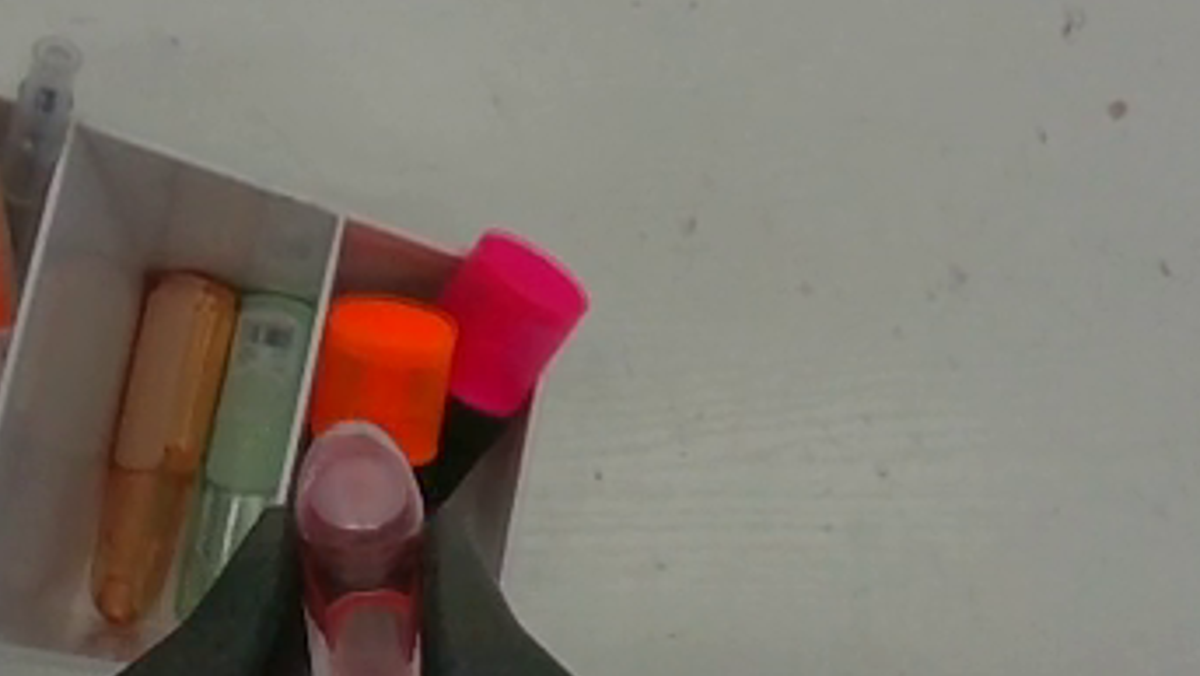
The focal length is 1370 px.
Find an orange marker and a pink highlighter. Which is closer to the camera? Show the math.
Orange marker: at (383, 362), depth ≈ 26.9 cm
Pink highlighter: at (362, 667), depth ≈ 14.9 cm
Comparison: 14.9 < 26.9
Closer to the camera: pink highlighter
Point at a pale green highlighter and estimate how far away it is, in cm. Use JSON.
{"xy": [243, 457], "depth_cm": 33.0}
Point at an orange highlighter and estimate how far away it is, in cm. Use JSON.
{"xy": [159, 446], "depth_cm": 32.7}
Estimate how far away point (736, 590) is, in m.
0.352
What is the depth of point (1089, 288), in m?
0.371
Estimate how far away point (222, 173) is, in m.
0.257
